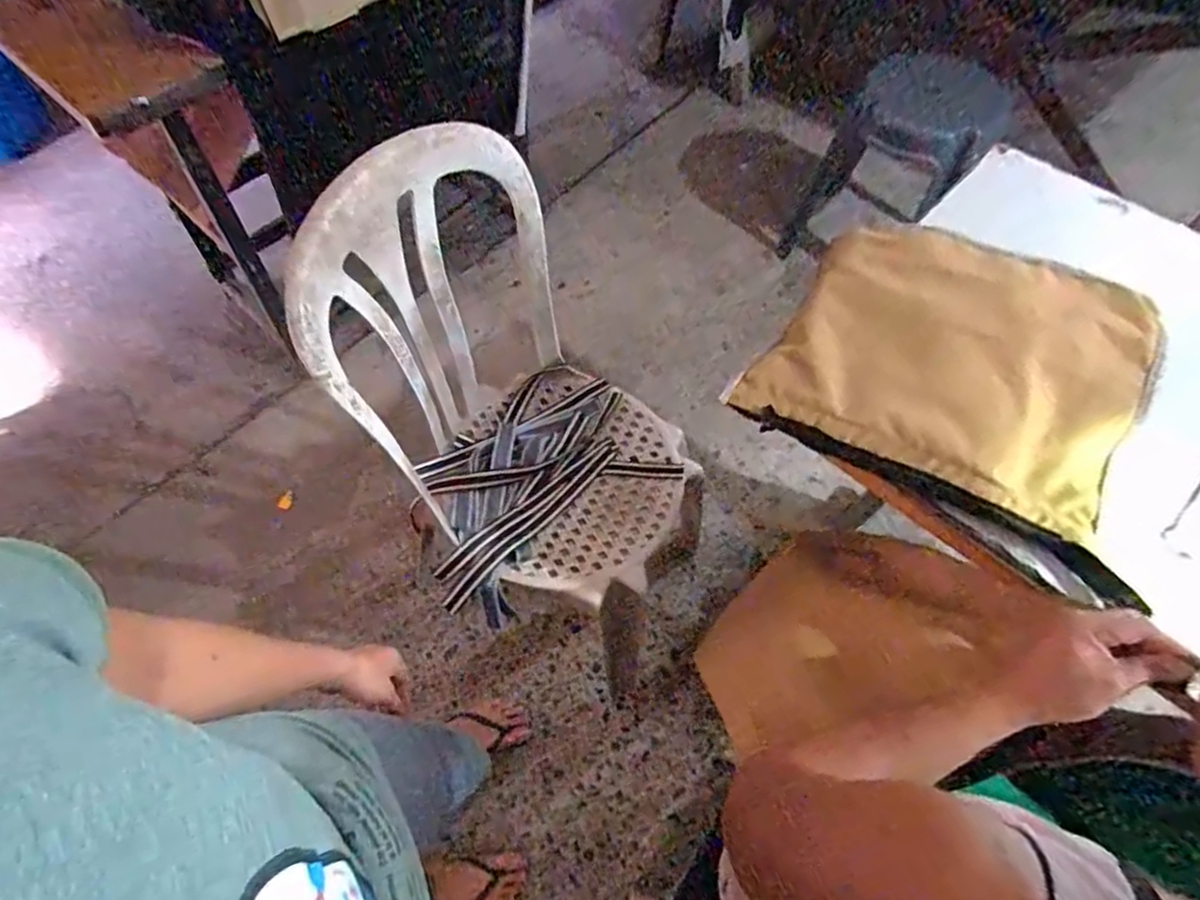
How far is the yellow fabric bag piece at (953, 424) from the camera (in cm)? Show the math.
Edges: (736, 382), (1150, 607)
Actual size ≈ 49.9 cm
Size in the image = √((1150 - 736)² + (607 - 382)²) = 471 px
Focal length ≈ 630 px
Depth = focal length · actual size / size in the image = 630 · 49.9 / 471 = 66.7 cm
